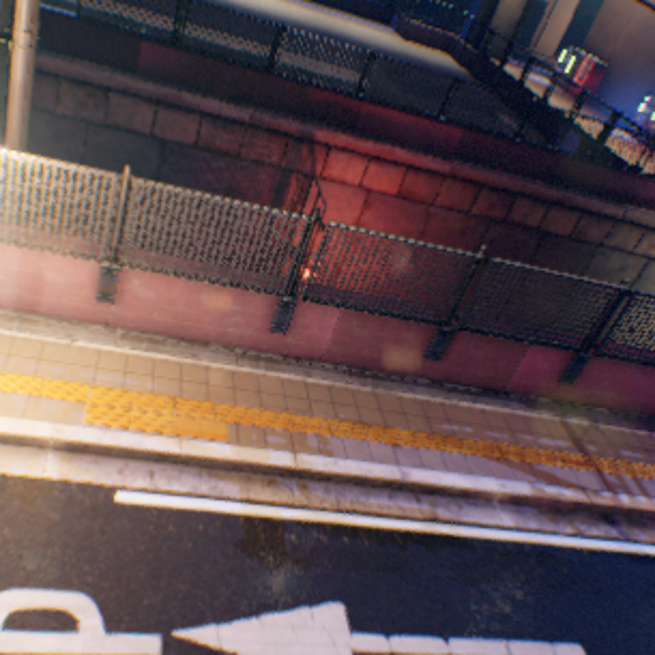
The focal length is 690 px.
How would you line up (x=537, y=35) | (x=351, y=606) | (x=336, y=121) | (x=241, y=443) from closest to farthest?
(x=351, y=606) → (x=241, y=443) → (x=336, y=121) → (x=537, y=35)

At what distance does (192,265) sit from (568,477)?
19.3ft

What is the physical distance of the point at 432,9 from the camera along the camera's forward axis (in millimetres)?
50843

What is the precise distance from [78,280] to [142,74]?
10.8 metres

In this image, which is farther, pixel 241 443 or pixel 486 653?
pixel 241 443

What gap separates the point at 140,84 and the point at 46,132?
2858mm

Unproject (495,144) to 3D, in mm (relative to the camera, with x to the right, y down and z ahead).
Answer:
(4816, -5307, 20194)

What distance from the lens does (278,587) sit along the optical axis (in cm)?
688

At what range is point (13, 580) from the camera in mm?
6011

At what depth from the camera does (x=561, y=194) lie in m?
21.1

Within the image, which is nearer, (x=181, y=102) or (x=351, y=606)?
(x=351, y=606)

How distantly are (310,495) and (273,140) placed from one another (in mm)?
12918

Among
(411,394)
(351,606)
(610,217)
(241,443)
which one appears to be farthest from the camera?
(610,217)

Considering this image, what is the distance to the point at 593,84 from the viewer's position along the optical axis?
37438 mm

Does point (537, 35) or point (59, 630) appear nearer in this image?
point (59, 630)

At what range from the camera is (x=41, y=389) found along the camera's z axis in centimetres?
771

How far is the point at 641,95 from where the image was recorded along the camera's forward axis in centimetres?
3417

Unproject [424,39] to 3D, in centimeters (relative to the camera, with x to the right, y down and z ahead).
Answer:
(498, -1509, 3625)

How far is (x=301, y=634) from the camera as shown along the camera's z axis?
654 centimetres

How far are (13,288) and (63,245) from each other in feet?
3.33

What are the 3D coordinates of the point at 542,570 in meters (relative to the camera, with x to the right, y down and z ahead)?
(2.54, 2.89, 8.31)

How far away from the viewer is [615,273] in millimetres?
23509

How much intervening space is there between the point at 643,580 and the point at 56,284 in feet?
26.9
